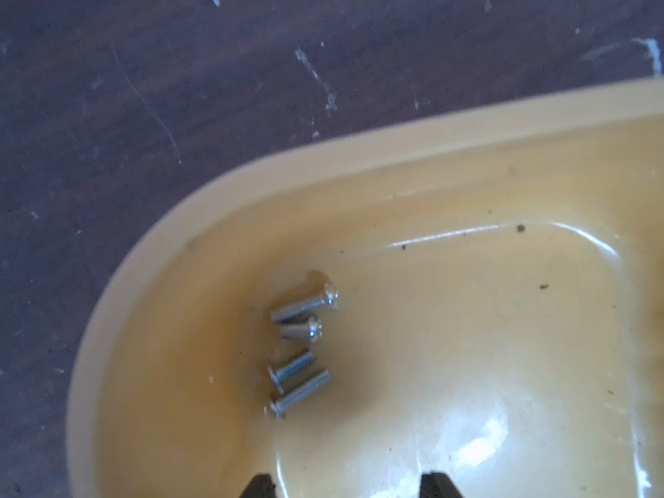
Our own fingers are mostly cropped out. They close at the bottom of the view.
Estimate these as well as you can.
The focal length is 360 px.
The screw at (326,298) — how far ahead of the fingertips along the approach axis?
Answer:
47 mm
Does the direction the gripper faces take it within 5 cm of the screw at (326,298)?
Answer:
Yep
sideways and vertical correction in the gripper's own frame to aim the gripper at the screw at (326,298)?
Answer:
Left by 6 mm, up by 29 mm
